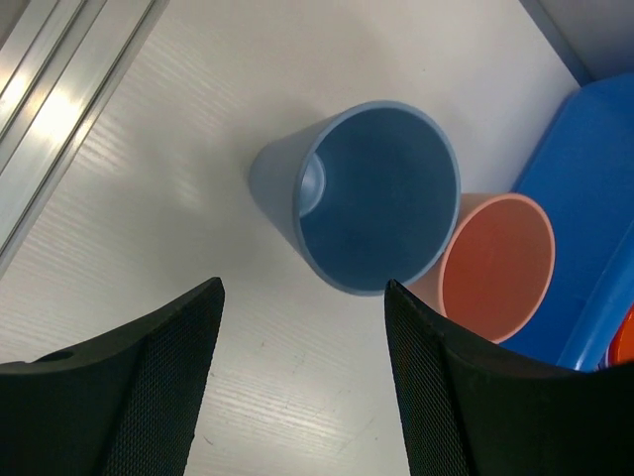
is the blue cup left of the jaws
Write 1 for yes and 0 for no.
0
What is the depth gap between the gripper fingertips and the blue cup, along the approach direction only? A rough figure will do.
11 centimeters.
